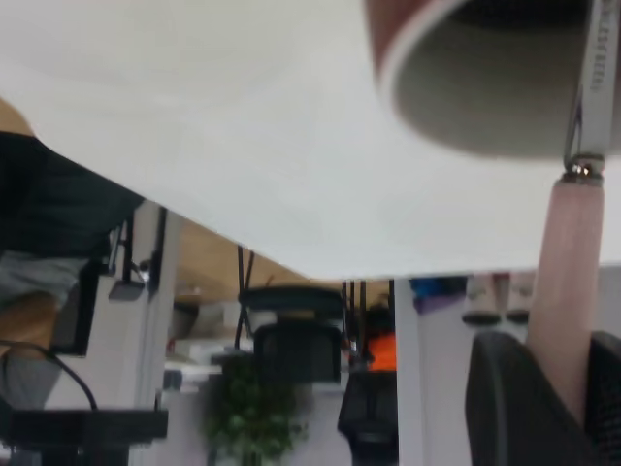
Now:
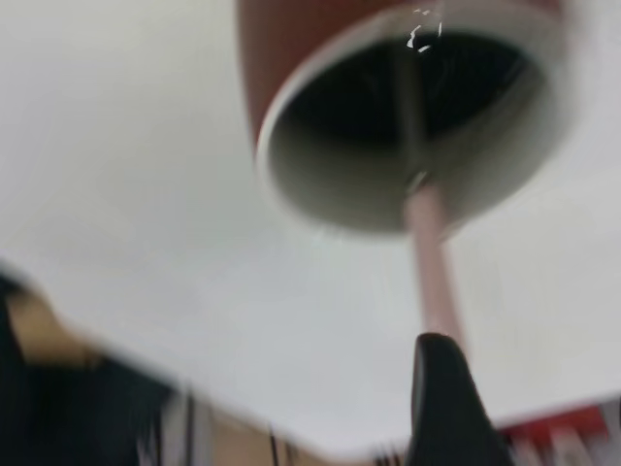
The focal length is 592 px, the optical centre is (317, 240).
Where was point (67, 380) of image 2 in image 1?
[38, 174]
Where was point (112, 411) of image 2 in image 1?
[86, 210]
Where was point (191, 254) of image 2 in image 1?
[201, 96]
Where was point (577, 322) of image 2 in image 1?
[607, 209]
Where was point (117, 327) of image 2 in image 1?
[105, 161]
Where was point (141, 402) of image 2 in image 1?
[116, 205]
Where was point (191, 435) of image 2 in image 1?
[165, 238]
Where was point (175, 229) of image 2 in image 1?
[185, 65]
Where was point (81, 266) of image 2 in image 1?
[66, 93]
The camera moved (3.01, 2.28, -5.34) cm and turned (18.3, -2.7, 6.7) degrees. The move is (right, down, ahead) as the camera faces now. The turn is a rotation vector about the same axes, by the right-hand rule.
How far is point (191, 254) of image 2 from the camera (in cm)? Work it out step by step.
Match in image 1: (201, 96)
Lens distortion: small
Without the rotation = (201, 96) rotated by (-18.3, 2.7, -6.7) degrees = (228, 300)
Shift in y = 300 - 254 = 46 px
Pixels from centre = 300 - 240 = 60 px
Depth = (focal length · move down - pixels from centre · move ahead) / shift = (592 · 2.28 - 60 · (-5.34)) / 46 = (1349.76 - (-320.4)) / 46 = 1670.16 / 46 = 36.3 cm
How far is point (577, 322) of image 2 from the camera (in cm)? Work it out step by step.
Match in image 1: (607, 209)
Lens distortion: small
Without the rotation = (607, 209) rotated by (-18.3, 2.7, -6.7) degrees = (656, 365)
Shift in x = 656 - 577 = 79 px
Pixels from centre = 656 - 317 = 339 px
Depth = (focal length · move right - pixels from centre · move ahead) / shift = (592 · 3.01 - 339 · (-5.34)) / 79 = (1781.92 - (-1810.26)) / 79 = 3592.18 / 79 = 45.5 cm
